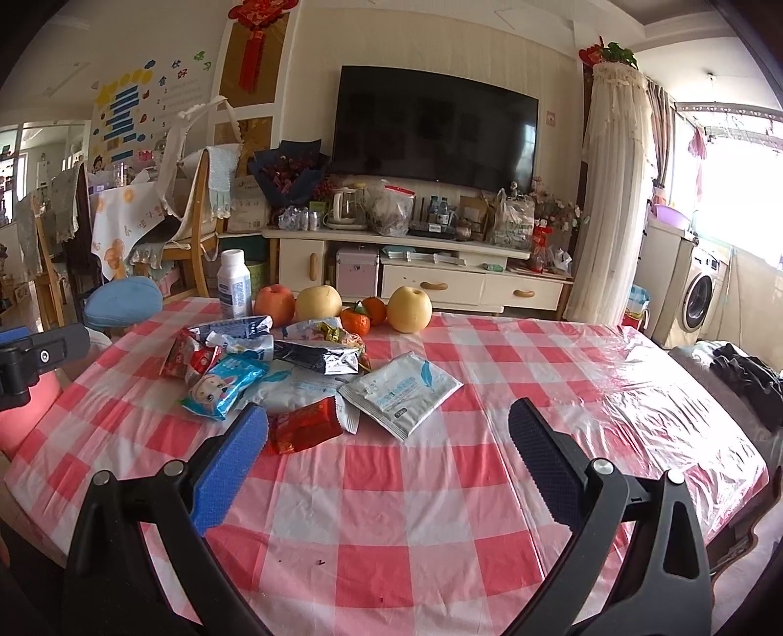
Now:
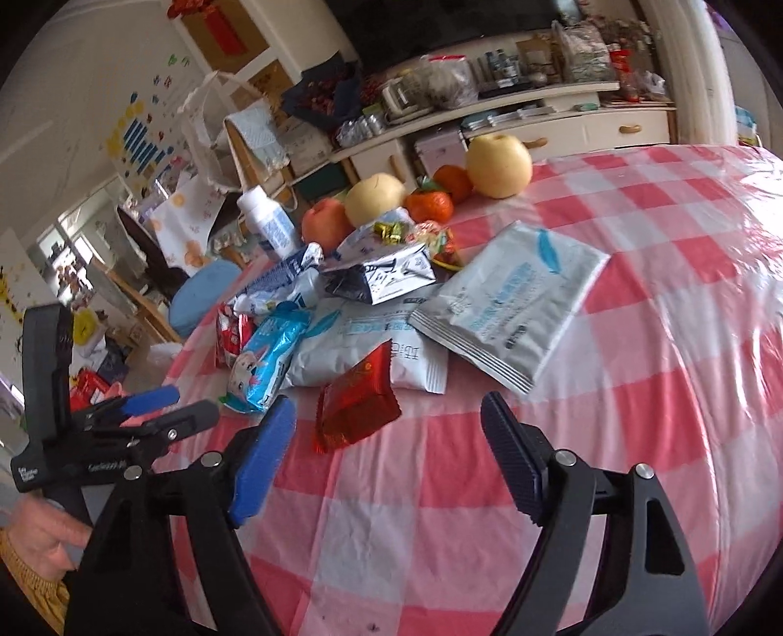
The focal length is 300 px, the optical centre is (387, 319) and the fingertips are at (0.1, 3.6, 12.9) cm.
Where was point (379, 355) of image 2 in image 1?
[327, 403]
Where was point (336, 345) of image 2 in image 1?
[289, 391]
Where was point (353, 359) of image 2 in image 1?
[301, 403]
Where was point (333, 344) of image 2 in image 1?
[285, 390]
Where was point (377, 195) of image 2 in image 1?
[324, 302]
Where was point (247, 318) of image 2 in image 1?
[220, 350]
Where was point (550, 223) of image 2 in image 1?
[431, 358]
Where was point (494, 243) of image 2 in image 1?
[396, 361]
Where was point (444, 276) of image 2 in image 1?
[361, 371]
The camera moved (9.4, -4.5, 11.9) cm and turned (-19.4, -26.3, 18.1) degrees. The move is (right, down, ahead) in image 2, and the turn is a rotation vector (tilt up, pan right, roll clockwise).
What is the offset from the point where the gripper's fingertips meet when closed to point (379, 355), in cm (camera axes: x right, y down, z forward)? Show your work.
Same point in image 1: (327, 403)
Lens distortion: small
With the camera's turn undone = (327, 403) rotated by (19.4, 26.3, -18.1) degrees = (479, 292)
Disparity in x = 479 - 379 = 100 px
Pixels from centre = 479 - 387 = 92 px
Depth = (focal length * move right - pixels from centre * move ahead) / disparity = (300 * 9.4 - 92 * 11.9) / 100 = (2820 - 1094.8) / 100 = 1725.2 / 100 = 17.3 cm
Right of the camera = (x - centre x) * depth / focal length = (379 - 387) * 17.3 / 300 = -0.5 cm
Down from the camera = (y - centre y) * depth / focal length = (355 - 319) * 17.3 / 300 = 2.1 cm
From the fingertips = (right, down, depth) - fingertips = (-0.5, 2.1, 17.3) - (0.1, 3.6, 12.9) = (-0.6, -1.5, 4.4) cm
Is that point where the fingertips would close? no
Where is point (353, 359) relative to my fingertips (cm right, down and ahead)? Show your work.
Same point in image 1: (301, 403)
Lens distortion: small
With the camera's turn undone = (301, 403) rotated by (19.4, 26.3, -18.1) degrees = (454, 299)
Disparity in x = 454 - 353 = 101 px
Pixels from centre = 454 - 387 = 67 px
Depth = (focal length * move right - pixels from centre * move ahead) / disparity = (300 * 9.4 - 67 * 11.9) / 101 = (2820 - 797.3) / 101 = 2022.7 / 101 = 20.0 cm
Right of the camera = (x - centre x) * depth / focal length = (353 - 387) * 20.0 / 300 = -2.3 cm
Down from the camera = (y - centre y) * depth / focal length = (359 - 319) * 20.0 / 300 = 2.7 cm
From the fingertips = (right, down, depth) - fingertips = (-2.3, 2.7, 20.0) - (0.1, 3.6, 12.9) = (-2.4, -0.9, 7.1) cm
Is that point where the fingertips would close? no
